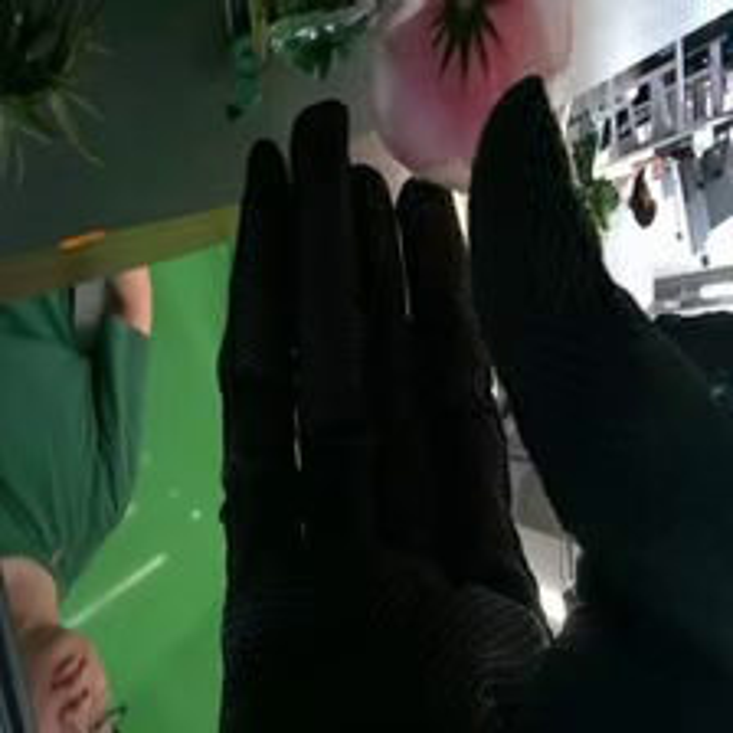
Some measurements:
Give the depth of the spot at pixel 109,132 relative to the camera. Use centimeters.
Estimated at 20.6 cm.
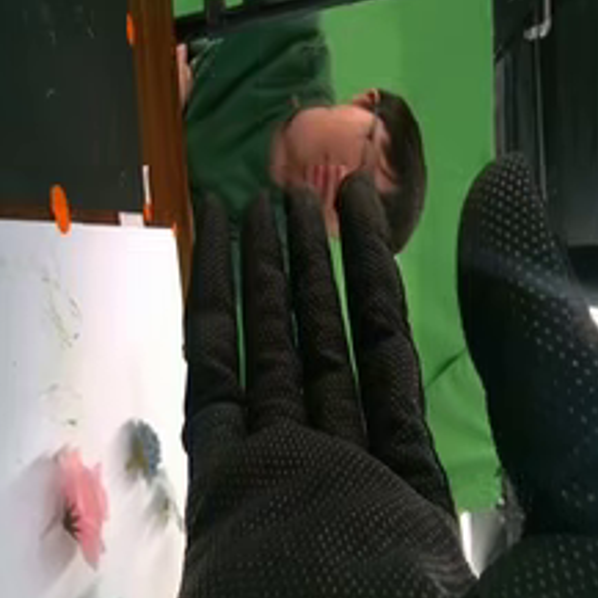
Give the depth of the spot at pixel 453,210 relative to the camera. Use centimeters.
Estimated at 135.5 cm.
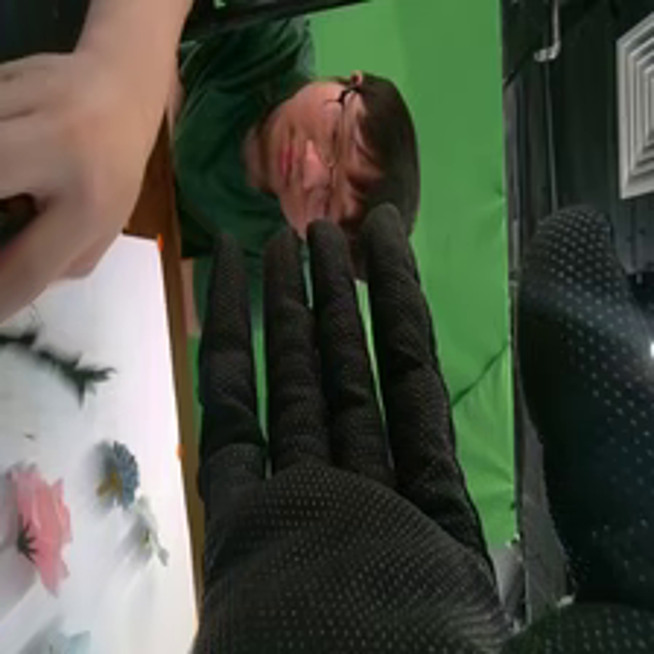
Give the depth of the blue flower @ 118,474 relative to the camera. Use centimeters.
Estimated at 28.2 cm.
